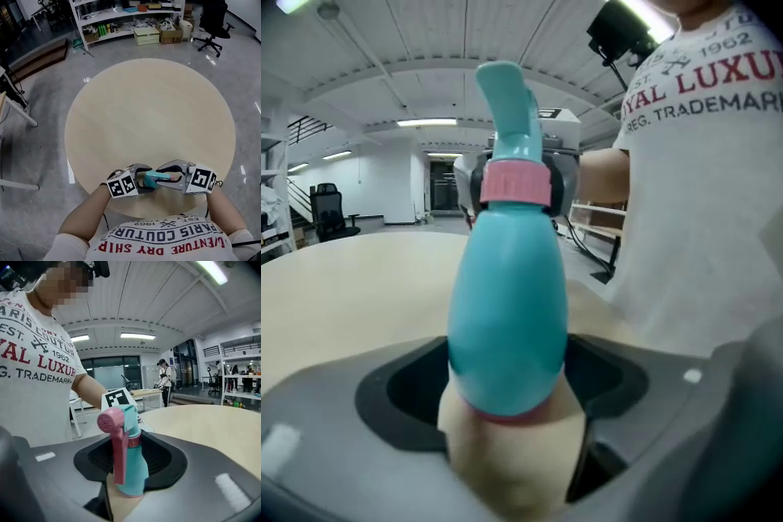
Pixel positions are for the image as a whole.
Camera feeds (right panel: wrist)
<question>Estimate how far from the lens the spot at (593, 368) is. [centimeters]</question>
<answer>The spot at (593, 368) sits about 6.6 centimeters away.</answer>
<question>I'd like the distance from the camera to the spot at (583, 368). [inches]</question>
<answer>Close to 2.8 inches.</answer>
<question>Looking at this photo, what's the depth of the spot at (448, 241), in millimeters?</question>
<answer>The depth is 480 millimeters.</answer>
